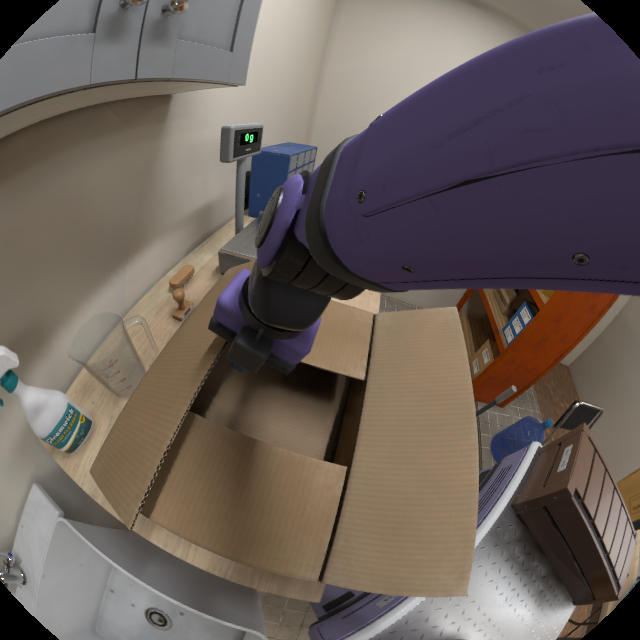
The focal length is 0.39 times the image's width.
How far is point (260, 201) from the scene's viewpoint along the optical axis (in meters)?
0.927

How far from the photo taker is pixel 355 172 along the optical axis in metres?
0.072

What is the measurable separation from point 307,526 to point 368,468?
106mm

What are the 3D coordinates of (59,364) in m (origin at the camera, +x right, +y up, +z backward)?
(-0.581, -0.099, -0.328)

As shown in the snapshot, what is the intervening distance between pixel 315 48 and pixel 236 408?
1832mm

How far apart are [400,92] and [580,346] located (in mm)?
3422

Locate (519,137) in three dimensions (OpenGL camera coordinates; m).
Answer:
(0.034, 0.032, -0.025)

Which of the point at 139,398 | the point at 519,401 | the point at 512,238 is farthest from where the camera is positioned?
the point at 519,401

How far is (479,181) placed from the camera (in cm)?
3.6

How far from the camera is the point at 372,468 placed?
0.269 m

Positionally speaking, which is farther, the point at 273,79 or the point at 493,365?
the point at 493,365

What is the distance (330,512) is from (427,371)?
24.2cm

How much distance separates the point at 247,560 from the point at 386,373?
1.078ft

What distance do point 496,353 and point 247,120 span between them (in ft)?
6.441

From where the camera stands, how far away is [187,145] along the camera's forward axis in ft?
1.721

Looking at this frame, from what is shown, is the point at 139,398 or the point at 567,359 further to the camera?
the point at 567,359

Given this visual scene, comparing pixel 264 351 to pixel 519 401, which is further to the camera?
pixel 519 401

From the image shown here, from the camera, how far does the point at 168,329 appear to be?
52.8 cm

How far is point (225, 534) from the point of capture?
195 millimetres

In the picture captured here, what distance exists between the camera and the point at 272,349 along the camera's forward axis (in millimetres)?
224

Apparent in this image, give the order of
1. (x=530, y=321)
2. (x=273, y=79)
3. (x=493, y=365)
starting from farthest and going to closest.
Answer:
(x=493, y=365) > (x=530, y=321) > (x=273, y=79)

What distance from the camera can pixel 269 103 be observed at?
31.62 inches

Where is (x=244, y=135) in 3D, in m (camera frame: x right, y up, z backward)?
(-0.194, 0.473, -0.495)
